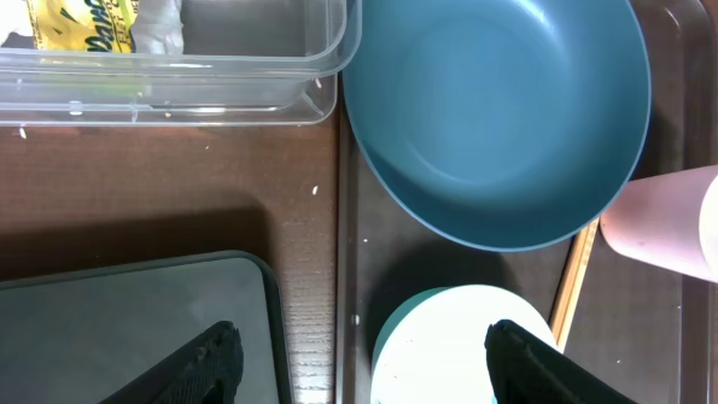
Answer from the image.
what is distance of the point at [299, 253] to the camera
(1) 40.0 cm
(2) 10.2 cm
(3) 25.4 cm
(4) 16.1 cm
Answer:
(3) 25.4 cm
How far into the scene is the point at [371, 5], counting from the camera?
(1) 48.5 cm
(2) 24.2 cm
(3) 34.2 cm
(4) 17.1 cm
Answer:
(2) 24.2 cm
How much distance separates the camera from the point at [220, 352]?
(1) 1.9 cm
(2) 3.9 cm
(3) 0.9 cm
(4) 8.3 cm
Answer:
(4) 8.3 cm
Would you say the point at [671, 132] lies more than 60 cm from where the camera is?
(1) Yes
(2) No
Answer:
(2) No
